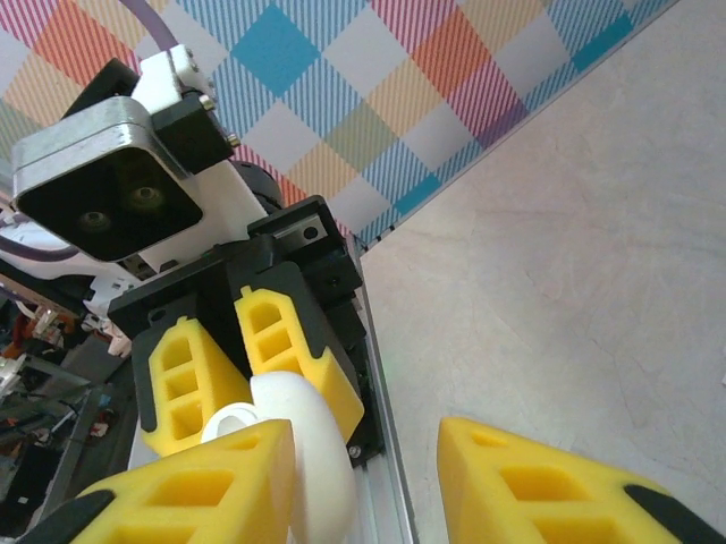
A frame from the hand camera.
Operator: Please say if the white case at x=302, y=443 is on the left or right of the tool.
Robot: left
